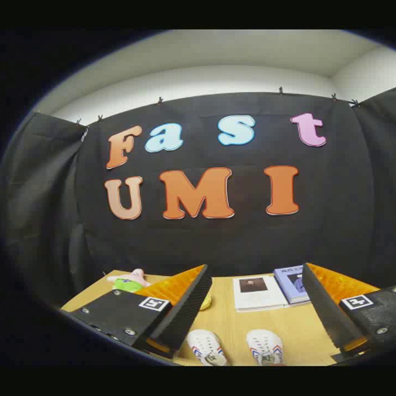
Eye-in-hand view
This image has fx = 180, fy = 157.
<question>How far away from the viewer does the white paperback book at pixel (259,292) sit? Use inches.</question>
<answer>25.4 inches</answer>
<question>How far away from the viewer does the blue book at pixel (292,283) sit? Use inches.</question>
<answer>23.2 inches</answer>
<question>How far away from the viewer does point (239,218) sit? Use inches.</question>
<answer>36.4 inches</answer>
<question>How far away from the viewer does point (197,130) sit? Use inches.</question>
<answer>39.2 inches</answer>
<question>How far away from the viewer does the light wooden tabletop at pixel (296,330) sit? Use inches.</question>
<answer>14.1 inches</answer>
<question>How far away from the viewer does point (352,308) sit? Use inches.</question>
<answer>1.9 inches</answer>
